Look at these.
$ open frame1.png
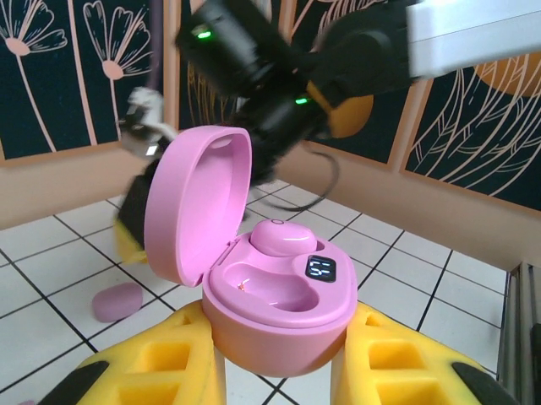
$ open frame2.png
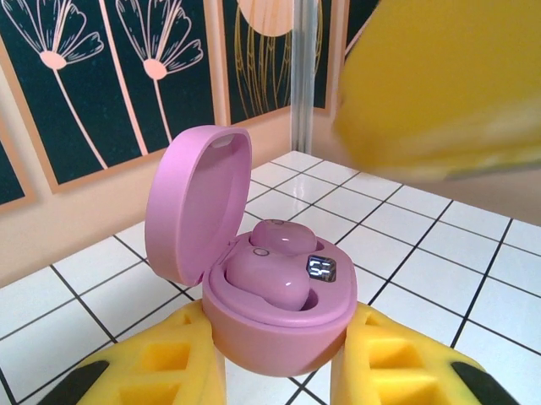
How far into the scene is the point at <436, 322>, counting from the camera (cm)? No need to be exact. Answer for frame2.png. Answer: 40 centimetres
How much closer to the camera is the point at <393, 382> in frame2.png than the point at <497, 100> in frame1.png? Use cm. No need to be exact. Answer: 57 centimetres
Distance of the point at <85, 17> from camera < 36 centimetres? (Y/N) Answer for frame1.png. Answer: N
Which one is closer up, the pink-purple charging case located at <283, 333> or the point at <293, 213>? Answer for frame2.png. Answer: The pink-purple charging case located at <283, 333>
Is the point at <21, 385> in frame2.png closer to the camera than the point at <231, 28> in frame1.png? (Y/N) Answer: N
